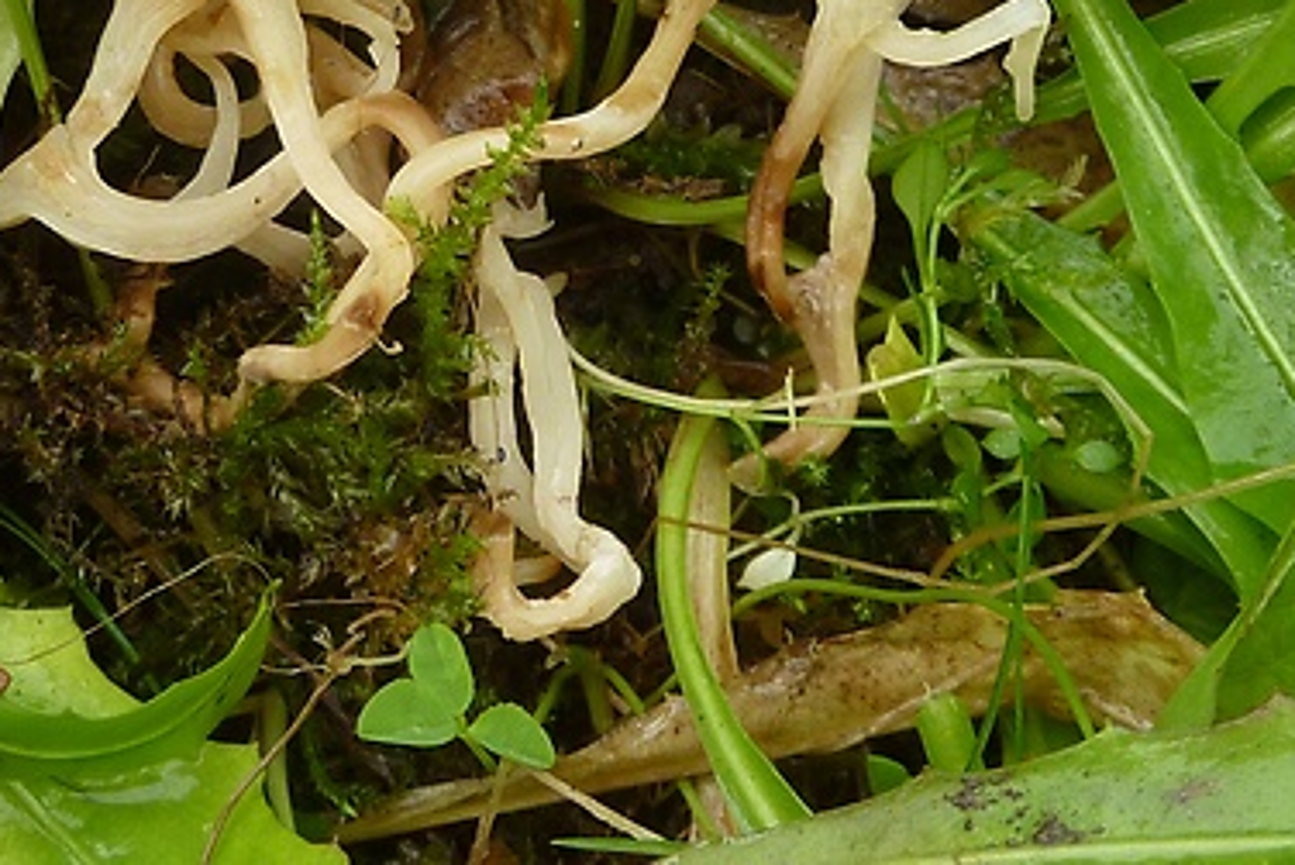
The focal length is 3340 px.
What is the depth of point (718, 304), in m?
0.299
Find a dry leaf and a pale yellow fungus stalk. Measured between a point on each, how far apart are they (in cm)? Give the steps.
Dry leaf: pixel (862, 697), depth ≈ 28.8 cm
Pale yellow fungus stalk: pixel (862, 46), depth ≈ 28.2 cm
Gap across the image ≈ 5.6 cm
Depth gap = 28.8 - 28.2 = 0.6 cm
Total distance = √(gap across the image² + depth gap²) = √(5.6² + 0.6²) = 5.6 cm
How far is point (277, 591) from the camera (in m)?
0.286
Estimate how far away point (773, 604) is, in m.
0.295
